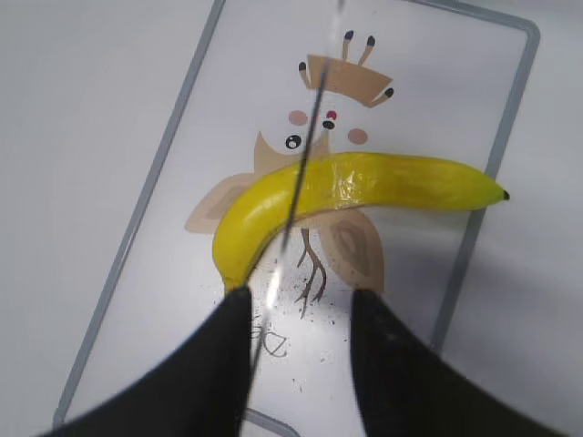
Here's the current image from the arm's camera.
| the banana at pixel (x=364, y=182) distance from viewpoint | 10.5 inches. |
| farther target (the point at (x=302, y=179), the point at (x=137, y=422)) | The point at (x=302, y=179). |
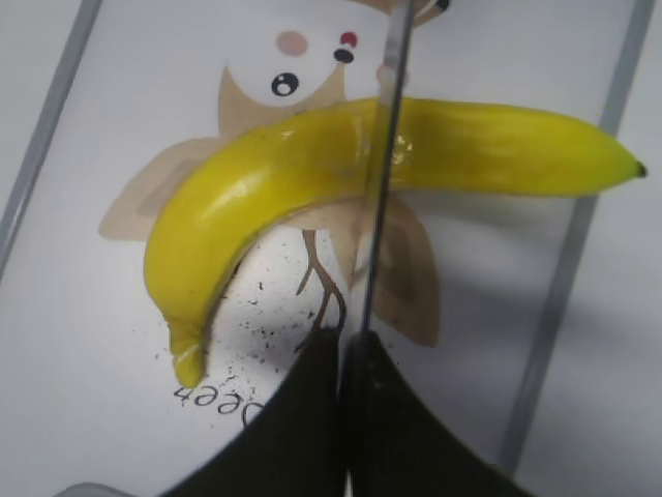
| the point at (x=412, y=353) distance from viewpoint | 8.0 inches. |
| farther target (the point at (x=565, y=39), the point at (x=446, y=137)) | The point at (x=565, y=39). |
